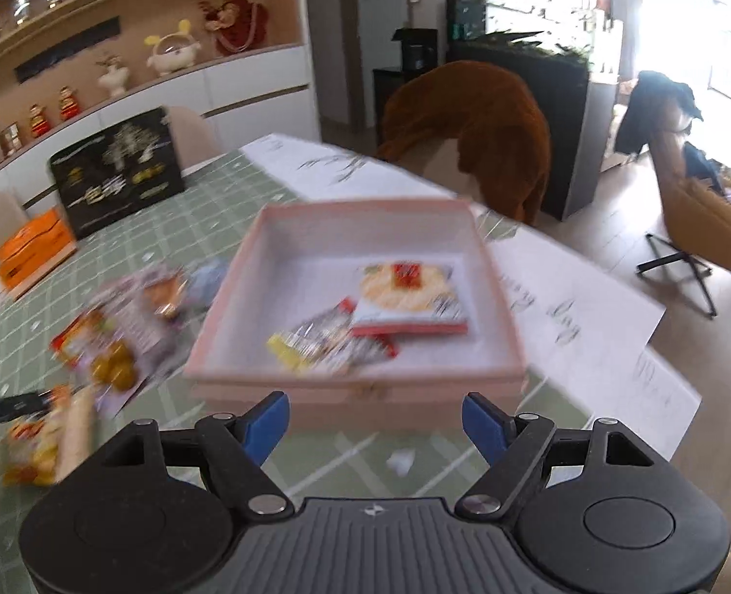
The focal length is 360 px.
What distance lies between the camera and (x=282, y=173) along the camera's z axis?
0.56 m

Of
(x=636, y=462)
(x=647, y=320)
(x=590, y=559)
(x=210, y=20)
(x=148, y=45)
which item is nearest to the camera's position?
(x=590, y=559)

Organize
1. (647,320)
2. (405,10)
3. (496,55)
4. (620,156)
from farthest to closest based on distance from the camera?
(620,156) > (405,10) > (496,55) > (647,320)

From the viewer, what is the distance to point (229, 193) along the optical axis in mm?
523

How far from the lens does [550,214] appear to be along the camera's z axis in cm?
190.4

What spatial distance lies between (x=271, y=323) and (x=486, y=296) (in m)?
0.18

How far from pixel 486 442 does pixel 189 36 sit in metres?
1.65

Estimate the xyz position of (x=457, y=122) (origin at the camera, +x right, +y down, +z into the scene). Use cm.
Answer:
(24.5, -47.8, 88.5)

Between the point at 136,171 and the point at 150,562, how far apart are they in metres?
0.64

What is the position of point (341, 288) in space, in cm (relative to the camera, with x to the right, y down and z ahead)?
(-2.2, -0.8, 33.9)

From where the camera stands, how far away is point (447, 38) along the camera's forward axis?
1.79 metres

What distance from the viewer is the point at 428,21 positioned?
179.4 cm

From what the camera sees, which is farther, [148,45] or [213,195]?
[148,45]

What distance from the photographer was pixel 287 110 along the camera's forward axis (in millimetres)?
1334

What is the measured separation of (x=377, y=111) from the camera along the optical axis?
2196mm

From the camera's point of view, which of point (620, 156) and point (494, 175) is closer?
point (494, 175)

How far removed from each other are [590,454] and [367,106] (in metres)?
3.35

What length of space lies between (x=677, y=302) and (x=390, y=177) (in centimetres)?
178.0

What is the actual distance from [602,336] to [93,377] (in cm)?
46.2

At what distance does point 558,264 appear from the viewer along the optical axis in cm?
32.4

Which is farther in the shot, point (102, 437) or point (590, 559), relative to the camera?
point (102, 437)

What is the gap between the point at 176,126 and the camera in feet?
2.59

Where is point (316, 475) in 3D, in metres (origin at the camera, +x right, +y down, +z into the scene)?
(-0.032, 0.113, 0.211)
